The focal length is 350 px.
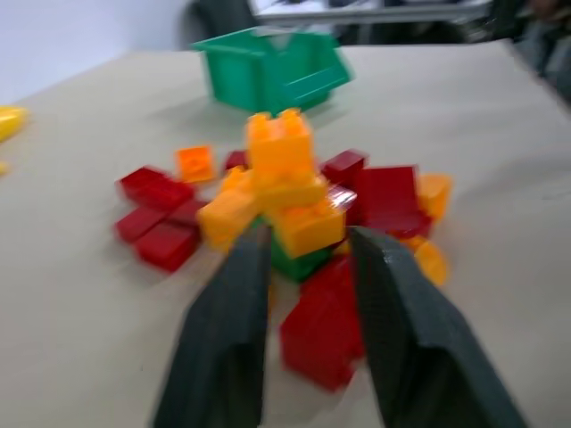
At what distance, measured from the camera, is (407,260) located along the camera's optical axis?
0.073 metres

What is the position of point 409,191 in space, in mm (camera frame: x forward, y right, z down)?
(220, 78, -15)

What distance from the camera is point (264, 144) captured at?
177 millimetres

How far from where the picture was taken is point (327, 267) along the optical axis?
0.193m

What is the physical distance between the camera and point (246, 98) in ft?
1.414

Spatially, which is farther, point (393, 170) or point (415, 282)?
point (393, 170)

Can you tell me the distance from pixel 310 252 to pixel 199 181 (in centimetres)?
14.9

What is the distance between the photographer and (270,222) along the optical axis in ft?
0.637

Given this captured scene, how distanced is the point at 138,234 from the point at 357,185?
0.153 metres

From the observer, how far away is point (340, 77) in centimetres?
43.9

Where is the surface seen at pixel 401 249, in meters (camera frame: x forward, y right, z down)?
(0.076, 0.025, 0.007)

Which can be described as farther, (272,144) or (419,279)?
(272,144)

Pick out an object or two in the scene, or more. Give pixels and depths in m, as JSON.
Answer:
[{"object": "green block", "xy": [299, 263], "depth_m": 0.197}]

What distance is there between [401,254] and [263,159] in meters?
0.119

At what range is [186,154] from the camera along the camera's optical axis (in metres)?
0.300

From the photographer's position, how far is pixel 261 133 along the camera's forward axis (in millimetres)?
184

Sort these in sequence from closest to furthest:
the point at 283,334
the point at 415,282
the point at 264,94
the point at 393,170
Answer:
the point at 415,282 < the point at 283,334 < the point at 393,170 < the point at 264,94

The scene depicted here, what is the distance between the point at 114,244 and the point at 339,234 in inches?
6.60
